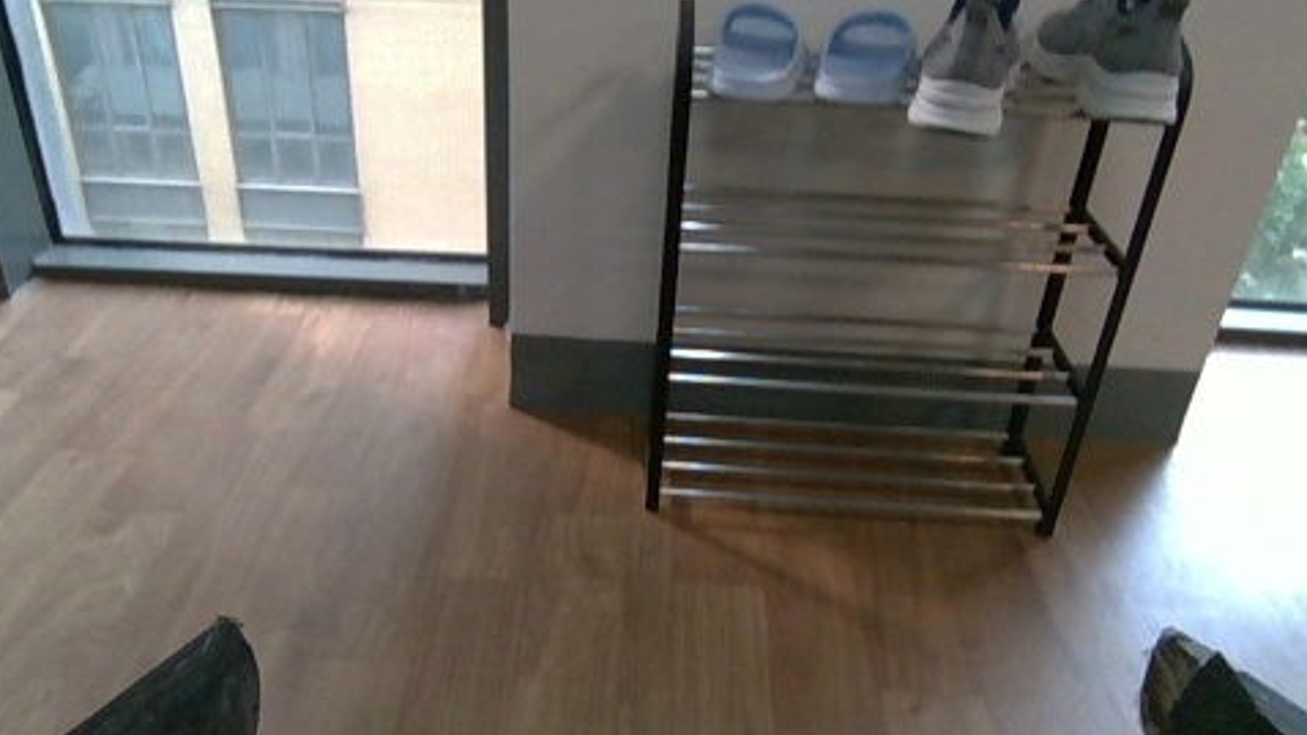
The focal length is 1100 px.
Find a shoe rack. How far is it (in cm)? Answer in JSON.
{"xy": [961, 449], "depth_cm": 136.1}
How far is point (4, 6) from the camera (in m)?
1.671
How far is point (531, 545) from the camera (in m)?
1.200
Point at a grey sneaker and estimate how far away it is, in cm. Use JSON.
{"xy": [972, 53], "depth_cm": 102.9}
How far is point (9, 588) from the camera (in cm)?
114.7
